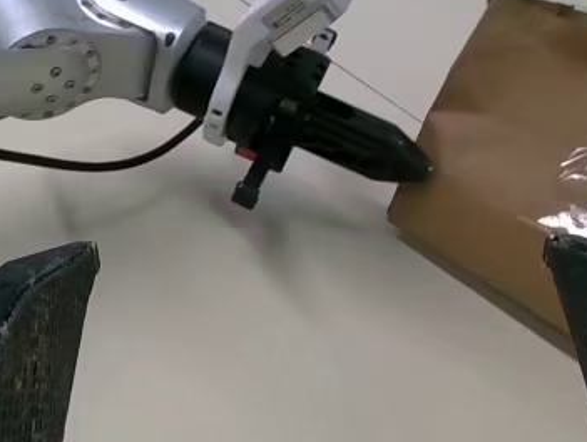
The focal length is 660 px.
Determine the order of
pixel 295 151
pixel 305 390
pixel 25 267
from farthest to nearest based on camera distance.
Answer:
pixel 295 151
pixel 305 390
pixel 25 267

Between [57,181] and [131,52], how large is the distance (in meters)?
0.105

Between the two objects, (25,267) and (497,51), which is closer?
(25,267)

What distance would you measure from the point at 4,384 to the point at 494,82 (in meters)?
0.307

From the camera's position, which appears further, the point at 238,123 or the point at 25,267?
the point at 238,123

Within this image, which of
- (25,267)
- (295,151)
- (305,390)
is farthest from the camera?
(295,151)

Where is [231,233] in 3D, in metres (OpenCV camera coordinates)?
(-0.035, 0.007, 0.365)

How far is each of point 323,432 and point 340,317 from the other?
6.7 cm

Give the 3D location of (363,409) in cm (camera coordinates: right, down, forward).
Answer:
(2.9, 7.9, 28.0)

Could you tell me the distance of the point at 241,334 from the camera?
307 millimetres

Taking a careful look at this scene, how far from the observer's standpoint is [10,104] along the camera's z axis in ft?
1.009

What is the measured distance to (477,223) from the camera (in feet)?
1.116

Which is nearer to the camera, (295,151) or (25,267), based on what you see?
(25,267)

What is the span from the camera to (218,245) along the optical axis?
0.356 metres

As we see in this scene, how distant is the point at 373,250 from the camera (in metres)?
0.365

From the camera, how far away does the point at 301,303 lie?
0.327m

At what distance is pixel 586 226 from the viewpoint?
0.306m

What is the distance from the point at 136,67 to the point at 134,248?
9.5 cm

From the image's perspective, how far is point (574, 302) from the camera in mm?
97

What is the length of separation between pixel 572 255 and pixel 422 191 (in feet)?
0.857

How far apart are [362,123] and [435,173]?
0.157 feet

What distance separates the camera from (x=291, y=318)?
0.318 meters

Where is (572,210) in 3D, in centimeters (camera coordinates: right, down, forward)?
(12.9, -0.5, 31.1)
